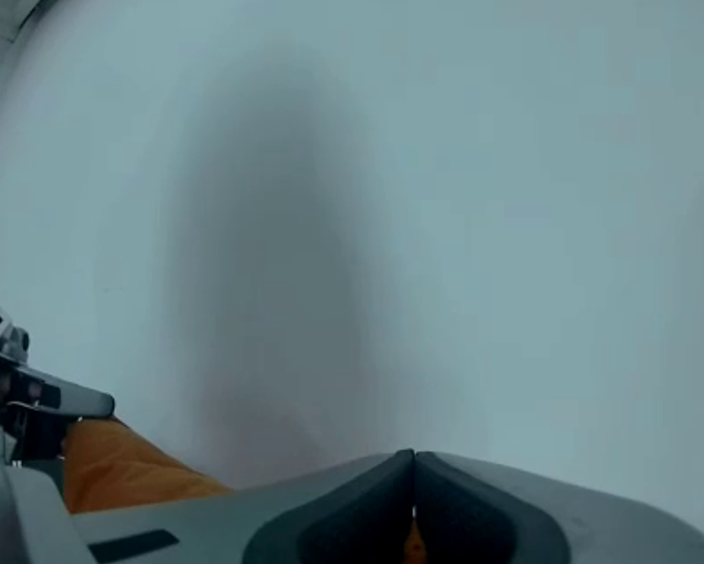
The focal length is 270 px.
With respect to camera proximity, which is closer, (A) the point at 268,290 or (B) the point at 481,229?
(B) the point at 481,229

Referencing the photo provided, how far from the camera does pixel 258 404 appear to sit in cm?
33.3

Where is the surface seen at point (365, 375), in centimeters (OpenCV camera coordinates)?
(1.3, 10.9, 30.3)

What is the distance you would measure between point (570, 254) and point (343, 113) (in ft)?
1.080

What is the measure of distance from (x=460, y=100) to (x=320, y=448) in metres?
0.476

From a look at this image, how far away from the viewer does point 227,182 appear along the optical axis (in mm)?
354

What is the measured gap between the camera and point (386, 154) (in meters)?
0.309

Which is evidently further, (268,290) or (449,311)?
(268,290)

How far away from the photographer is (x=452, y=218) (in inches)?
11.36

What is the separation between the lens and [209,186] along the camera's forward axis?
360 millimetres

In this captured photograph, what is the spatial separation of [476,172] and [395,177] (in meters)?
0.094

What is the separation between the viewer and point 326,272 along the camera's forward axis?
0.318 metres

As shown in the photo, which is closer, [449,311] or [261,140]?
[449,311]

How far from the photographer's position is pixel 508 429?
261 mm

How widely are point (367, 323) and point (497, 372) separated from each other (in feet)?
0.535

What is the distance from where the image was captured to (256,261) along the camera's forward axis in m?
0.339

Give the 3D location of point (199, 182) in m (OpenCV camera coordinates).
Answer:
(-0.217, -0.140, 0.365)

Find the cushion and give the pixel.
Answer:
[131,470]
